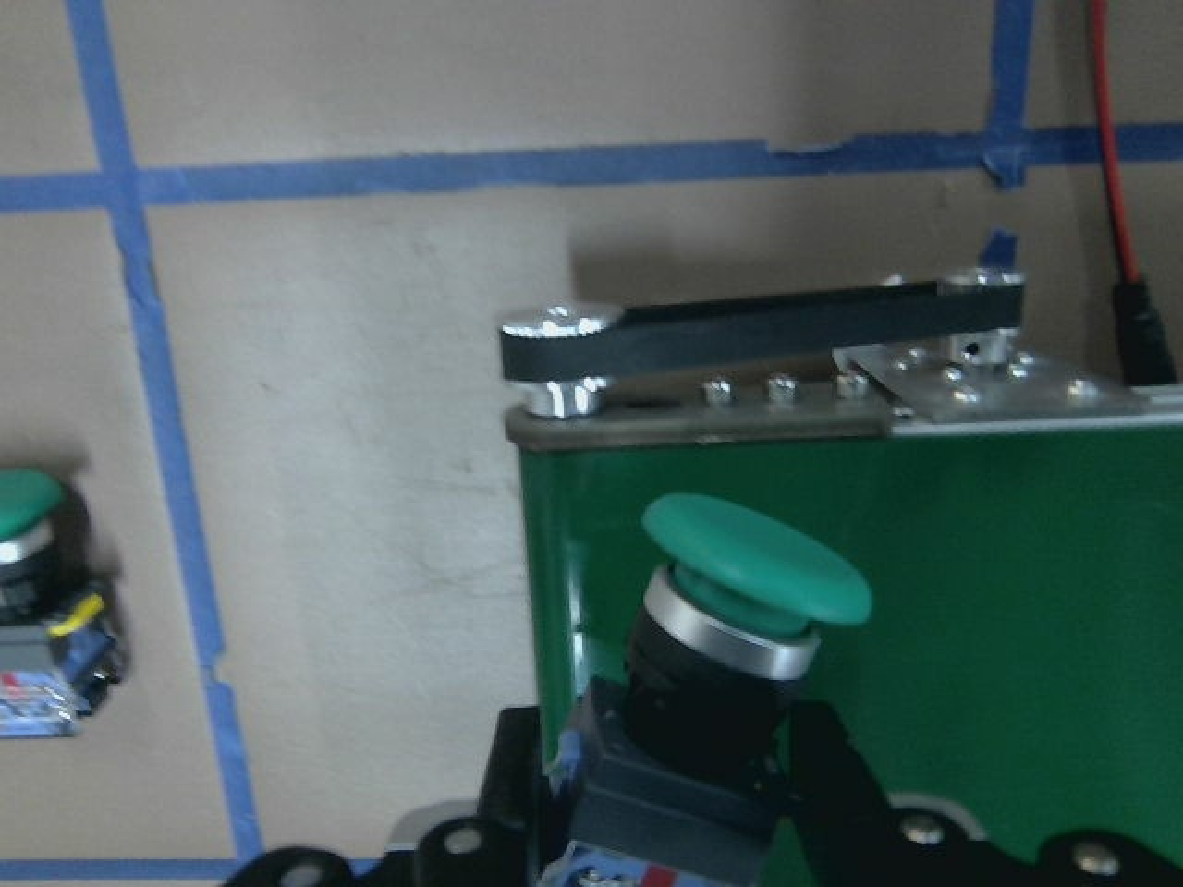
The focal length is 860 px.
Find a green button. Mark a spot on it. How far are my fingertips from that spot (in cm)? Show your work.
Where the fingertips would meet: pixel (662, 754), depth ≈ 16.0 cm
Green button: pixel (749, 571), depth ≈ 13.4 cm
Ahead = object depth − fingertip depth = 13.4 − 16.0 = -2.6 cm
Right of the fingertips ≈ 1.2 cm
Down from the fingertips ≈ -3.8 cm
Distance = √(ahead² + right² + down²) = √((-2.6)² + 1.2² + (-3.8)²) = 4.8 cm
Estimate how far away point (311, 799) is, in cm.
29.8
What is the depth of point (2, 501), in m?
0.241
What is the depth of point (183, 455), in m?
0.258
